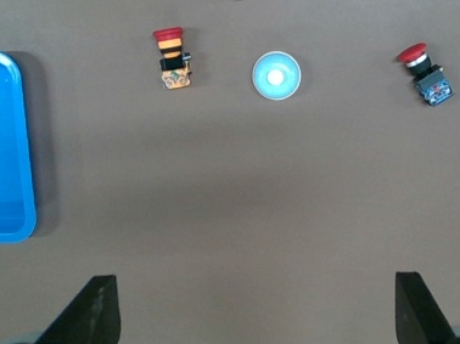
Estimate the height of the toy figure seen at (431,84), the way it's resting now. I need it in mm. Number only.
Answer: 31
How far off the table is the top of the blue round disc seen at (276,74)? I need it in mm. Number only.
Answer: 36
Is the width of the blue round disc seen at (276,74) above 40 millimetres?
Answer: Yep
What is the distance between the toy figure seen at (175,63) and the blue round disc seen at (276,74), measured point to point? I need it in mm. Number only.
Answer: 132
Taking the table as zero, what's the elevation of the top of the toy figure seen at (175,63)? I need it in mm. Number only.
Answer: 32
